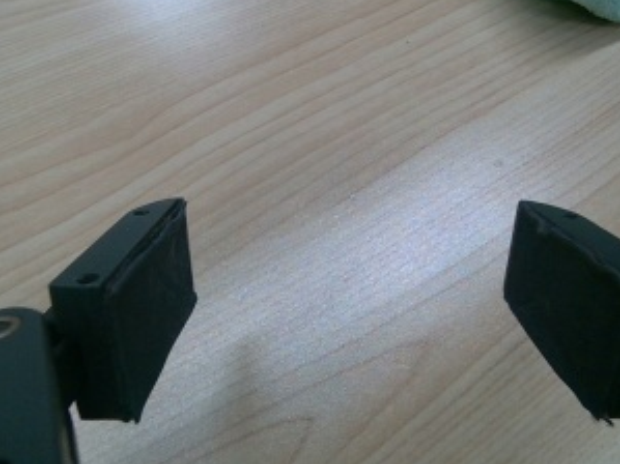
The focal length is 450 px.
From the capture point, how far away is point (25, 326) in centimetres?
7.0

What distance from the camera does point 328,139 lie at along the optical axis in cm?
16.9

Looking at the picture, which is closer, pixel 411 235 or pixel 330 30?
pixel 411 235

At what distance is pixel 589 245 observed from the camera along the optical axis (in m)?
0.077

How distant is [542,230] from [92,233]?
0.447 feet

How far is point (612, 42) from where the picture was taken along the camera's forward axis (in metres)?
0.191

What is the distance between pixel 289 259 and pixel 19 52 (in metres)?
0.157

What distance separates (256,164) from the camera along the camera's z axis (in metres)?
0.165

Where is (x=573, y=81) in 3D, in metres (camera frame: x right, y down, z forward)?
(0.108, -0.061, 0.180)

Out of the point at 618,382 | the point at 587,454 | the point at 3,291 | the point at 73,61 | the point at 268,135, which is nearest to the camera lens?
the point at 618,382

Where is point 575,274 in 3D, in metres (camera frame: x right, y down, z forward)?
(0.048, 0.008, 0.079)

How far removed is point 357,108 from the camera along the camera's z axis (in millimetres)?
176

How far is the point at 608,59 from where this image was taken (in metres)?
0.186

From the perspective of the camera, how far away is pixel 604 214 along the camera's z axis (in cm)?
15.0

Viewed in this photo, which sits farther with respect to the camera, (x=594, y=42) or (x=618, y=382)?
(x=594, y=42)

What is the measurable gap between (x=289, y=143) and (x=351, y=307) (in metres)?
0.068

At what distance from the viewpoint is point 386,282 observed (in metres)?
0.141

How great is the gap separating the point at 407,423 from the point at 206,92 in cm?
14.3

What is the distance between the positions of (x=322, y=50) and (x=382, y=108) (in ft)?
0.135

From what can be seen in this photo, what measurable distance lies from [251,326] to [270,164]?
60 millimetres

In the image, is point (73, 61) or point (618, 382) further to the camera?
point (73, 61)

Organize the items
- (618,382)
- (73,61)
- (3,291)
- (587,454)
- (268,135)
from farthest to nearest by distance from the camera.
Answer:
(73,61) > (268,135) > (3,291) > (587,454) > (618,382)

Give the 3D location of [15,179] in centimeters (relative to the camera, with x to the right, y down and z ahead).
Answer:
(-10.7, -1.9, 16.5)
